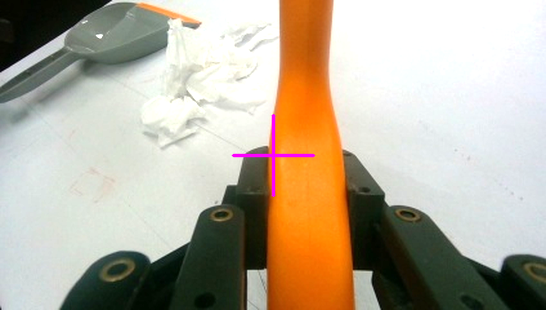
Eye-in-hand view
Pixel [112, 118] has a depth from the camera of 313 millimetres.
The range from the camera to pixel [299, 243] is 69 millimetres.
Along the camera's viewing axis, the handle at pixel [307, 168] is 81 millimetres out.
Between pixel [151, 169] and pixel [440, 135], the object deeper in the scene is pixel [151, 169].
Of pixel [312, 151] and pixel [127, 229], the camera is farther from pixel [127, 229].
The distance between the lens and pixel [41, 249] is 231 millimetres.
